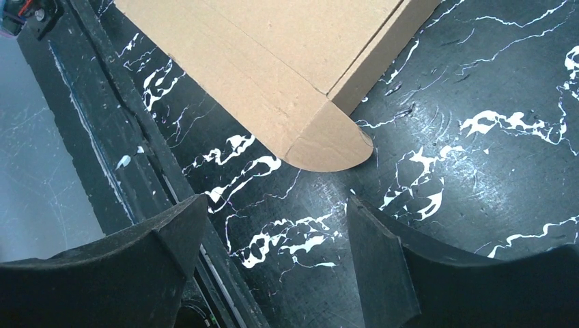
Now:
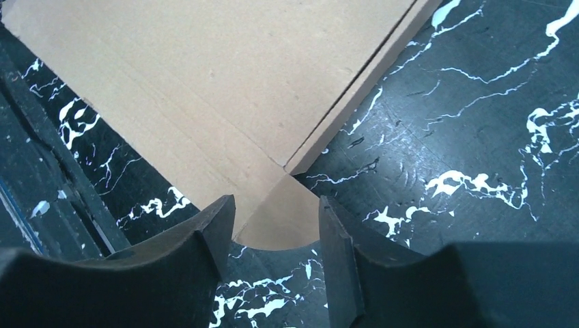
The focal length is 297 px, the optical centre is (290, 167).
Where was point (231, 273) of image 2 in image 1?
[277, 213]
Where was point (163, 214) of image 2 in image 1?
[221, 161]
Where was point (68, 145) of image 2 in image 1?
[149, 108]
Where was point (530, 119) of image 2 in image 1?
[569, 56]
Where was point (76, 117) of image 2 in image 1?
[156, 84]
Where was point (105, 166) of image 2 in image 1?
[176, 123]
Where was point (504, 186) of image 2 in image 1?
[541, 123]
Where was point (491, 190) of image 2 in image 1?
[528, 128]
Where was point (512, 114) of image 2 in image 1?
[549, 53]
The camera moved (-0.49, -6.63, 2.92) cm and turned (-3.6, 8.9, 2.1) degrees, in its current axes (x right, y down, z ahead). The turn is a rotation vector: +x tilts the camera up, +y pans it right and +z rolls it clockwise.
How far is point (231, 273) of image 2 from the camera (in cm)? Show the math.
Match in image 1: (277, 213)
Lens distortion: small
With the camera's turn undone = (277, 213) rotated by (3.6, -8.9, -2.1) degrees = (232, 196)
Shift in y = 196 - 273 = -77 px
Pixels from centre = 196 - 167 = 29 px
Depth = (focal length * move down - pixels from centre * move ahead) / shift = (297 * (-6.63) - 29 * 2.92) / (-77) = (-1969.11 - 84.68) / (-77) = -2053.79 / (-77) = 26.7 cm
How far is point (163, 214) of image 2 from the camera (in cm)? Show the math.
Match in image 1: (221, 161)
Lens distortion: small
With the camera's turn undone = (221, 161) rotated by (3.6, -8.9, -2.1) degrees = (169, 145)
Shift in y = 145 - 214 = -69 px
Pixels from centre = 145 - 167 = -22 px
Depth = (focal length * move down - pixels from centre * move ahead) / shift = (297 * (-6.63) - (-22) * 2.92) / (-69) = (-1969.11 - (-64.24)) / (-69) = -1904.87 / (-69) = 27.6 cm
